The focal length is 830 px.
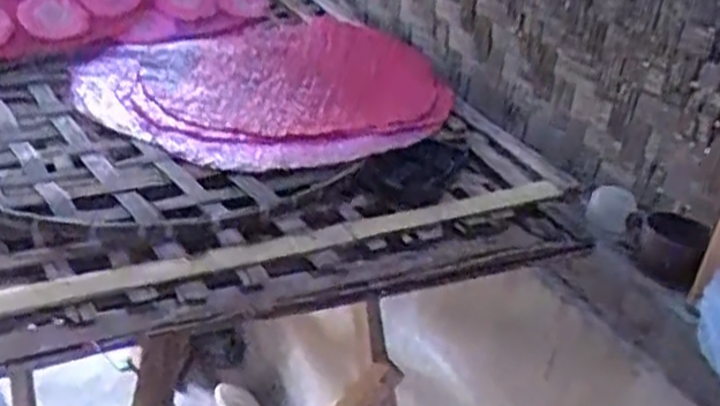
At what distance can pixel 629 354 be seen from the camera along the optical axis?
3.148 feet

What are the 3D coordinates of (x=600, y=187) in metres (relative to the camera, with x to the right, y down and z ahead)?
(0.321, -0.021, 1.112)

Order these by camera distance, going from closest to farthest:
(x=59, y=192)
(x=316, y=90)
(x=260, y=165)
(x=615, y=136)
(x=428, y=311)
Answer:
1. (x=59, y=192)
2. (x=260, y=165)
3. (x=316, y=90)
4. (x=615, y=136)
5. (x=428, y=311)

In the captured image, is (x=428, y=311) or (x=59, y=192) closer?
(x=59, y=192)

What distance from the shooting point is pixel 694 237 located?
3.112 ft

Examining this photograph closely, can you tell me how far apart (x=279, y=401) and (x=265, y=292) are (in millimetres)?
1214

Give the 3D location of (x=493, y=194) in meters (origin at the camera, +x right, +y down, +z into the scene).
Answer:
(0.126, -0.008, 0.786)

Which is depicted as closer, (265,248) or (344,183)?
(265,248)

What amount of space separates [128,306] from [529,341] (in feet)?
2.180

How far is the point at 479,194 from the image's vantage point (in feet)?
2.564

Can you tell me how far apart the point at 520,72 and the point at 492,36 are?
0.273ft

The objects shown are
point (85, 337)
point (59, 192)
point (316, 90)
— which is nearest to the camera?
point (85, 337)

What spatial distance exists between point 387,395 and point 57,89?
57.8 cm

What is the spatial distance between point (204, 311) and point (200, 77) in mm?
367

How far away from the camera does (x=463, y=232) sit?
29.12 inches

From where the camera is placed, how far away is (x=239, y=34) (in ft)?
3.263

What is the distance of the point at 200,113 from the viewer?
802 mm

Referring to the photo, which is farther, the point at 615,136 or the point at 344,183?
the point at 615,136

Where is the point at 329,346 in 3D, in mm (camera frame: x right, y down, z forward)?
(-60, 280, 1620)

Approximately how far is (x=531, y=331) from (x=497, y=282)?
8.4cm

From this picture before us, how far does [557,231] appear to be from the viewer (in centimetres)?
81.2

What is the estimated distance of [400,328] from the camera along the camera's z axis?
1.316 meters

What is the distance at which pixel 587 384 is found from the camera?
3.369ft
